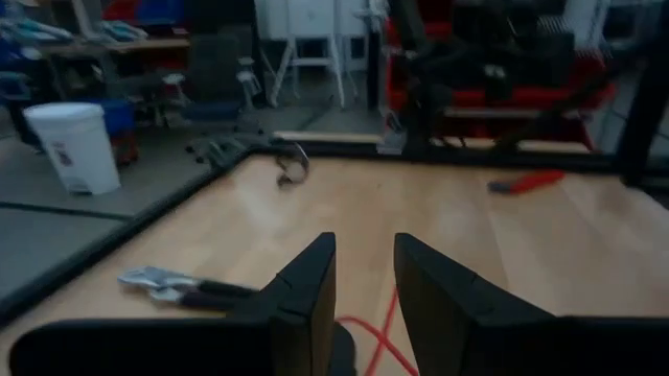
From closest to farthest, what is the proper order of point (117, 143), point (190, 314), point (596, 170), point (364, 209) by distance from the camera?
point (190, 314), point (364, 209), point (596, 170), point (117, 143)

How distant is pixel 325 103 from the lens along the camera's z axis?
197.31 inches

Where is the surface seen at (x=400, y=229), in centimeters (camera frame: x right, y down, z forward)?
(8.7, 5.2, 46.1)

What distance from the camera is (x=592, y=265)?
1.230ft

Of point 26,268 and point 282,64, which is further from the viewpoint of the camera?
point 282,64

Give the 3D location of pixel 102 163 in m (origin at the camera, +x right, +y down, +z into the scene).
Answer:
(-1.712, -0.202, 2.457)

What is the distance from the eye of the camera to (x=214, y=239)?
0.454 m

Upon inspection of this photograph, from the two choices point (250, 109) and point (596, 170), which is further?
point (250, 109)

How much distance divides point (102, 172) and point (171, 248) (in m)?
2.539

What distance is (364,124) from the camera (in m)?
3.807

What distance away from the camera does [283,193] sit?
57.7 cm

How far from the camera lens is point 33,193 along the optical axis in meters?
2.504

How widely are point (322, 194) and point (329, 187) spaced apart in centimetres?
3.0

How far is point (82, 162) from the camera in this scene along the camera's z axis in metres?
2.365

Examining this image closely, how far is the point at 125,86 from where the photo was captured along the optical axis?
3.087 meters

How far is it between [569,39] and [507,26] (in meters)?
0.080

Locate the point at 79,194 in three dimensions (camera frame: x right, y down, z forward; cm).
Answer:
(-189.0, 2.8, 246.6)

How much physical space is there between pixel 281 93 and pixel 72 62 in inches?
104.52

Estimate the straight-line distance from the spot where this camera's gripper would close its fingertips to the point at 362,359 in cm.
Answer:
20.9

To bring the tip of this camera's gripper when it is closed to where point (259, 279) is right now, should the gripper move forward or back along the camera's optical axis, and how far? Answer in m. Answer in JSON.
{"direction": "forward", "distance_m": 0.269}

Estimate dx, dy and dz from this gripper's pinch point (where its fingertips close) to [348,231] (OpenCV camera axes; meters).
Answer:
(0.006, 0.036, 0.352)

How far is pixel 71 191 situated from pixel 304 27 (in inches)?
141.03

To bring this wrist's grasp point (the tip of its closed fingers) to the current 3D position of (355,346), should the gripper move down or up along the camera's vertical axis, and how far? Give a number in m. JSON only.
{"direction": "down", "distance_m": 0.108}

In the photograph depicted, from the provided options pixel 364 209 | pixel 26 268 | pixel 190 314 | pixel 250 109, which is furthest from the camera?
pixel 250 109

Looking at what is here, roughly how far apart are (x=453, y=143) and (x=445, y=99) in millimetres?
154

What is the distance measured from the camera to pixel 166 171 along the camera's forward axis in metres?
2.840

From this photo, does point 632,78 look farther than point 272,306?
Yes
